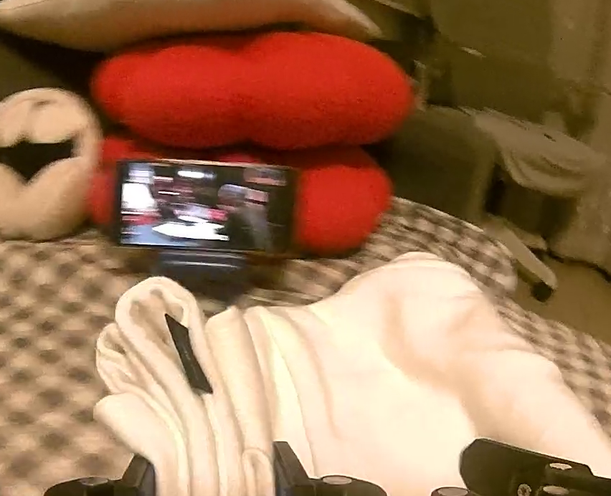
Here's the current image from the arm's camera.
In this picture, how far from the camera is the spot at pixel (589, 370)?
Approximately 474 mm
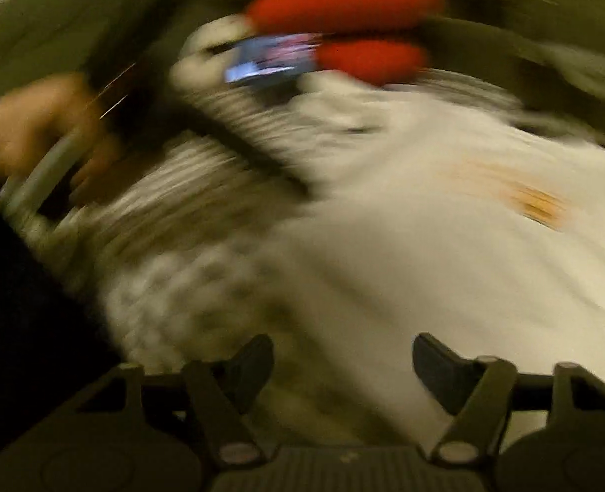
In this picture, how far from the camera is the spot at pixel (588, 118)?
Approximately 1322 mm
